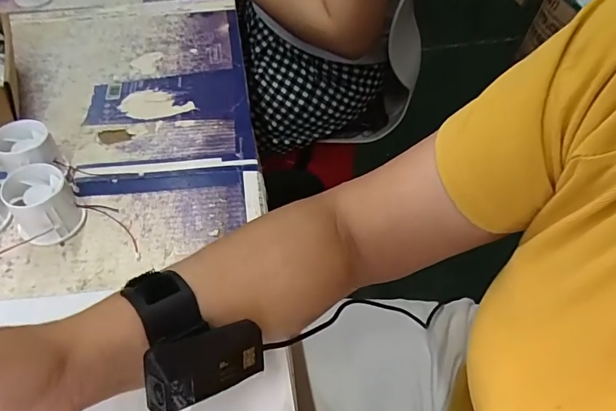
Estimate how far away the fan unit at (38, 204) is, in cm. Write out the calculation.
Opposite edges: (20, 167), (64, 241)
Actual size ~ 7.6 cm
Size in the image = sqrt((64 - 20)**2 + (241 - 167)**2) = 86 px
Focal length ~ 420 px
Distance from the camera = focal length * actual size / size in the image = 420 * 7.6 / 86 = 37.1 cm
